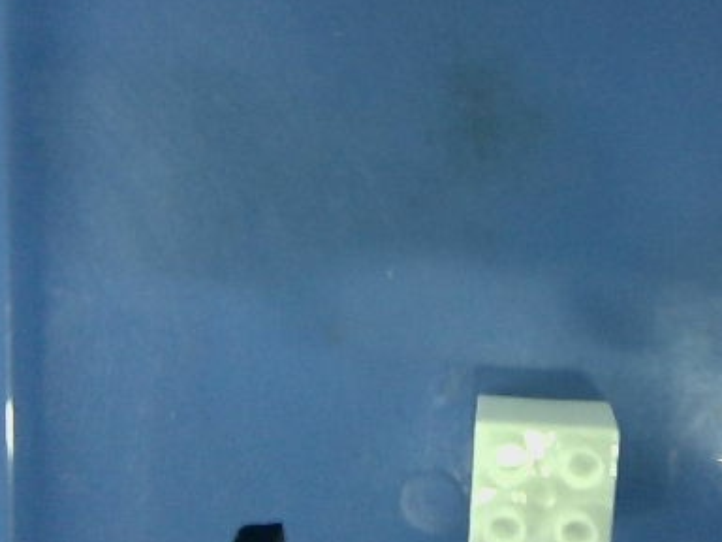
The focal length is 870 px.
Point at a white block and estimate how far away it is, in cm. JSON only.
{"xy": [544, 478], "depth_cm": 22.2}
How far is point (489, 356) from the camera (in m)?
0.250
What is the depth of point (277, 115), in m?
0.242
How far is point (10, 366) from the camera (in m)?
0.239
